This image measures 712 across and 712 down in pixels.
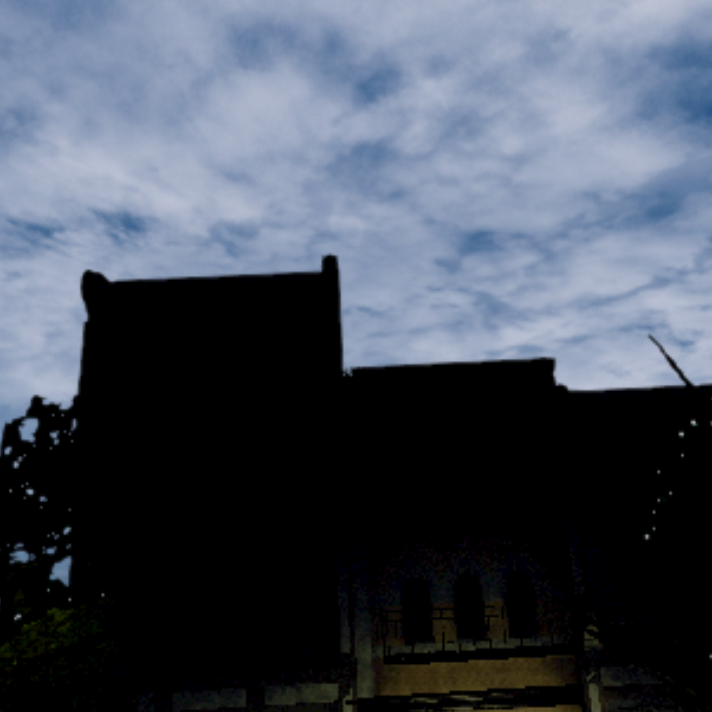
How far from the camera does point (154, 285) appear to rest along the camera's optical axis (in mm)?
15744

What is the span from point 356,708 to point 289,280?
26.5 ft

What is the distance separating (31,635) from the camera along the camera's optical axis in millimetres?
10219

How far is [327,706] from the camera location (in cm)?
1396

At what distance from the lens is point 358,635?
1433cm

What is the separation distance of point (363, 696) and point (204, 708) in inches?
110

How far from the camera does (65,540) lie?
34.2 feet

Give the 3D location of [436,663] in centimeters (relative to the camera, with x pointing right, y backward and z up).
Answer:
(148, -1435, -556)

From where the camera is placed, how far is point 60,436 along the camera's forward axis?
1415 cm

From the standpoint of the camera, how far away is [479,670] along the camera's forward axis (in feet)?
47.0

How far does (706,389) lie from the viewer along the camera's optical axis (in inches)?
592

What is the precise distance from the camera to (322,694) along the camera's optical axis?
14.1 m

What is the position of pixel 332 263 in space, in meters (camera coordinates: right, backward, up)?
(-0.48, -15.40, 1.91)
